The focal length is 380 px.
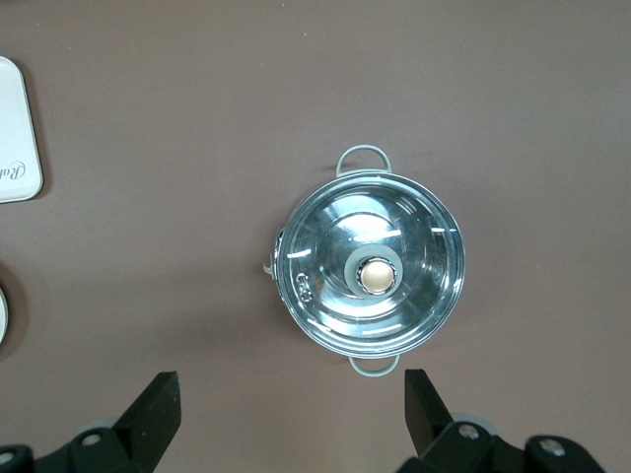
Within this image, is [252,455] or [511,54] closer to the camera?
[511,54]

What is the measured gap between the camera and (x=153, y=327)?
62.6cm

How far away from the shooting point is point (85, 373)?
24.92 inches

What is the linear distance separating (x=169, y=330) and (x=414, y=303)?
39.7 centimetres

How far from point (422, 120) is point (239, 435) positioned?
0.599 meters

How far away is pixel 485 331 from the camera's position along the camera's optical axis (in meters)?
0.626

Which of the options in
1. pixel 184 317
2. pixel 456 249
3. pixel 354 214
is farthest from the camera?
pixel 184 317

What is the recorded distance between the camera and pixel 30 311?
0.624 metres

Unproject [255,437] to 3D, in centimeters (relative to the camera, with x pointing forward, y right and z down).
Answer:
(64.4, -10.6, 33.8)

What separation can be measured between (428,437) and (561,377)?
661 millimetres

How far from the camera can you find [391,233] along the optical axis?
580 mm

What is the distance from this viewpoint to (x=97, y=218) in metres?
0.610

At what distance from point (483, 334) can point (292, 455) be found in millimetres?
382

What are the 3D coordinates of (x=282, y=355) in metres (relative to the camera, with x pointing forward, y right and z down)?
(0.631, -0.059, 0.194)

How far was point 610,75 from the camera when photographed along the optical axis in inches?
23.11

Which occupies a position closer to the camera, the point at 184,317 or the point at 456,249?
the point at 456,249

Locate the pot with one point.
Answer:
(367, 271)

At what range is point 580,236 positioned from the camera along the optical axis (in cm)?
61.1
